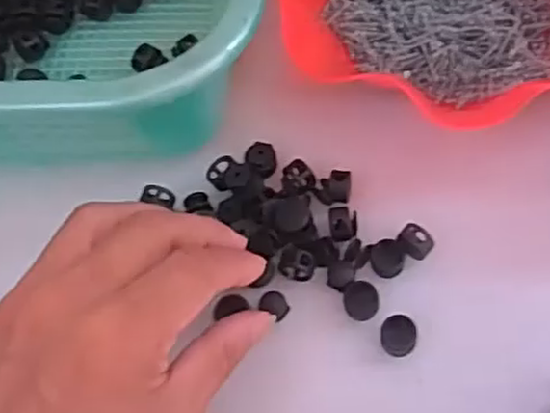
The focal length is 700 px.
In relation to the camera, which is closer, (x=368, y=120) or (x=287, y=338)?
(x=287, y=338)

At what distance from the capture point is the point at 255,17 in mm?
294

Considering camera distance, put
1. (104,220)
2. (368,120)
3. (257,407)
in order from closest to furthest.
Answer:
(104,220), (257,407), (368,120)

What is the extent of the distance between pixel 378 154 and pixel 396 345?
0.100 metres

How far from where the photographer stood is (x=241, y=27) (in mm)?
290

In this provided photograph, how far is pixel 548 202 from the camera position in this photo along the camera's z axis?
33.8 cm

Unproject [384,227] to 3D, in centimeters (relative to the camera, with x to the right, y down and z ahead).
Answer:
(5.5, 1.0, 34.8)

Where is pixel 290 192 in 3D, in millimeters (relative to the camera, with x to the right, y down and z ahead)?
(9, -8, 361)

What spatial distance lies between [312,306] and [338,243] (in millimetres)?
32

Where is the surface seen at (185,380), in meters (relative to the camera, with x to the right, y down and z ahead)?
(-0.031, 0.062, 0.272)

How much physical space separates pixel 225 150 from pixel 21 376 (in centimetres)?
16.9

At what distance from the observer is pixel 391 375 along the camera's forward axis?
1.056 ft

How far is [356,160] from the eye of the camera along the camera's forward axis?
1.210 ft

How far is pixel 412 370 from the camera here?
0.321 metres

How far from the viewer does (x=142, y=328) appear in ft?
0.785

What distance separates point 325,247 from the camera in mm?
342

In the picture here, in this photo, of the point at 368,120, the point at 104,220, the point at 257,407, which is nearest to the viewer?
the point at 104,220

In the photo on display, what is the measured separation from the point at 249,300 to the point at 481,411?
0.116m

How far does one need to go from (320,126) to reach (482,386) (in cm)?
15.6

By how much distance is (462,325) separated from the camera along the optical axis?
0.322 m

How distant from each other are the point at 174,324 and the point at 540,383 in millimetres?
167

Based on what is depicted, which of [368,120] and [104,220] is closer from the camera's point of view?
[104,220]
